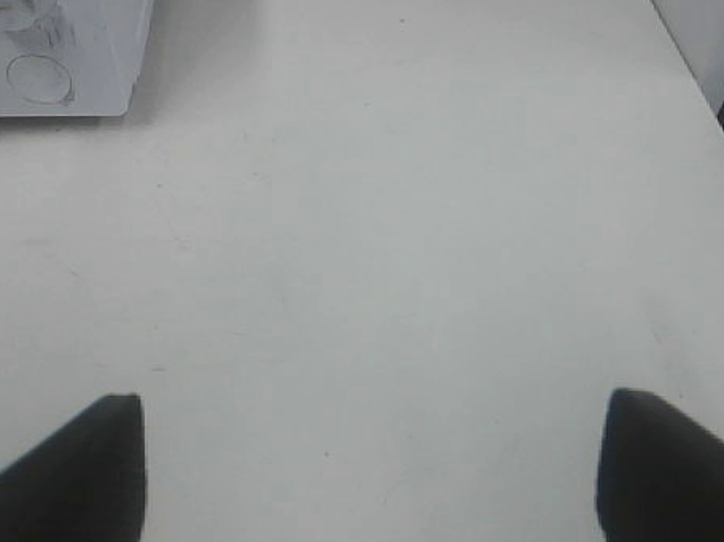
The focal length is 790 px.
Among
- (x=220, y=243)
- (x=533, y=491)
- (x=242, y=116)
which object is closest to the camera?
(x=533, y=491)

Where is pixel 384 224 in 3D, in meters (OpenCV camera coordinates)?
(0.014, -0.028, 0.479)

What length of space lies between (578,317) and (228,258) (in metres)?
0.201

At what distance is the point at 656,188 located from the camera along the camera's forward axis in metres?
0.509

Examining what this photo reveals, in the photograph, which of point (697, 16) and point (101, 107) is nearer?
point (101, 107)

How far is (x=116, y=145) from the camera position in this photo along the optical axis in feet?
1.676

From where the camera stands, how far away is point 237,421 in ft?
1.297

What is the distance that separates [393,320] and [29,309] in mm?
195

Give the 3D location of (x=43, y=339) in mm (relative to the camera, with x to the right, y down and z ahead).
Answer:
(-165, 35, 420)

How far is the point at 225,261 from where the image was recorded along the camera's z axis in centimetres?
45.6

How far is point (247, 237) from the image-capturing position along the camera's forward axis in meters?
0.469

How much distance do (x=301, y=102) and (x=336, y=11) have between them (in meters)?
0.112

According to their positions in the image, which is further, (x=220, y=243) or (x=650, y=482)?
(x=220, y=243)

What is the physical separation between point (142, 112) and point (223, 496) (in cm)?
27.6

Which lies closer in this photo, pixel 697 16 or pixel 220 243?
pixel 220 243

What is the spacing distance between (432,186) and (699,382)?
7.54 inches

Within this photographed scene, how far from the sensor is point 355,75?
0.567 metres

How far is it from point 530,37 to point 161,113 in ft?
0.932

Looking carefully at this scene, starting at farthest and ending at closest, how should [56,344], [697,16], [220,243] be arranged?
[697,16]
[220,243]
[56,344]

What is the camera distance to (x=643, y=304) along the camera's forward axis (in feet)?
1.476

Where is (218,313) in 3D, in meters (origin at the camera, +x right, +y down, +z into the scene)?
(-0.078, 0.023, 0.434)

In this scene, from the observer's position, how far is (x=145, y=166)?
50.0 cm

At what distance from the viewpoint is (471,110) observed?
21.59 inches
